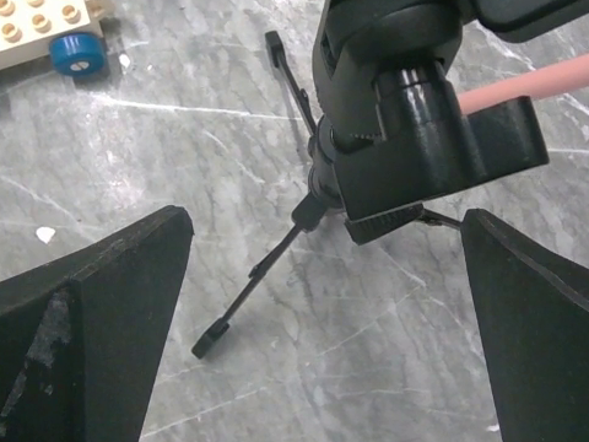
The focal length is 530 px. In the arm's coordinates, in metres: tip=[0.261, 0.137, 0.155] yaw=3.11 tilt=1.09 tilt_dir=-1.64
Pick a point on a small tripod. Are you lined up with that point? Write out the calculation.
Small tripod: at (319, 204)
Going straight down, the gripper lands at: (321, 222)
Error right in the picture ≈ 0.001 m
Error up in the picture ≈ 0.013 m
Picture right, in the arm's axes = (cos(yaw), sin(yaw)) = (cos(3.11), sin(3.11)) = (-1.000, 0.032)
Picture up, in the arm's axes = (-sin(yaw), cos(yaw)) = (-0.032, -1.000)
Move = error right * picture right + error up * picture up = 0.001 * (-1.000, 0.032) + 0.013 * (-0.032, -1.000) = (-0.001, -0.013) m
Goal = tip + move = (0.261, 0.137) + (-0.001, -0.013) = (0.260, 0.124) m
Distance to move = sqrt((-0.001)^2 + (-0.013)^2) = 0.013 m
Lined up (within 0.02 m)? 0.013 < 0.02, so yes
